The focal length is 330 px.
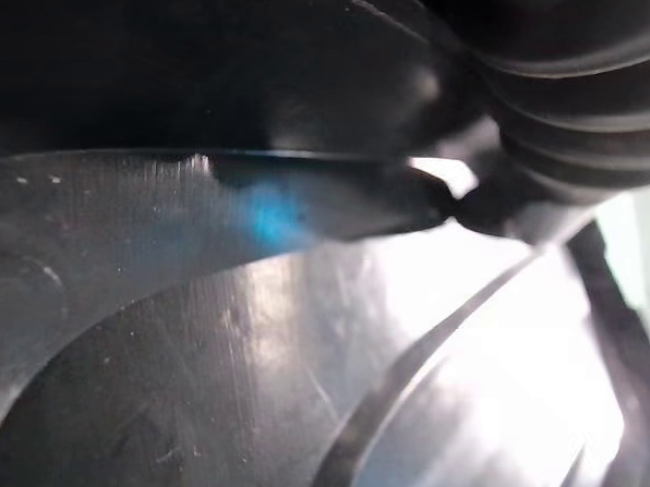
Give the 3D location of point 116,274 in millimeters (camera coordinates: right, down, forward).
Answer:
(-42, 6, 67)

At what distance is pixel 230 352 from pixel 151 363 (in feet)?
0.056

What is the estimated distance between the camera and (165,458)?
0.247 feet

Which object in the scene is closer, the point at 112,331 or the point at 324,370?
the point at 112,331

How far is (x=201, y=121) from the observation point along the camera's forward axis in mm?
66

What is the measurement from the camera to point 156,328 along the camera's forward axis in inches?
2.84

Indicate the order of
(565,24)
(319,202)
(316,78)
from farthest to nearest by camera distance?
(319,202) → (316,78) → (565,24)

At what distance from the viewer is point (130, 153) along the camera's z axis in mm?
65

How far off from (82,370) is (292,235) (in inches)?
2.02

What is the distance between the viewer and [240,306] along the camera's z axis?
3.17 inches

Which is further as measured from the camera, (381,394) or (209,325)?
(381,394)

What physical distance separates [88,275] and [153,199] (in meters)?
0.019

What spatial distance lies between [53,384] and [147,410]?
0.018 meters

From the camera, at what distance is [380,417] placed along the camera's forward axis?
0.107m

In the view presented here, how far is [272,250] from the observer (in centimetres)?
8.3

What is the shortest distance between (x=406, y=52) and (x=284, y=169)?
0.117ft

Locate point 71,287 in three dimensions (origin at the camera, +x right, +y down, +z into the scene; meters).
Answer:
(-0.048, 0.008, 0.063)

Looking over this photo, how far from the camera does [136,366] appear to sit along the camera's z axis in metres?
0.070

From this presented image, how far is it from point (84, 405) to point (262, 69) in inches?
2.90

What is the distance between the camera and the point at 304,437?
0.303 ft

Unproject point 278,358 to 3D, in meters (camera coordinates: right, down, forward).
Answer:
(-0.012, 0.031, 0.087)

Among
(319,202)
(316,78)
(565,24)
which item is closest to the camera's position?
(565,24)
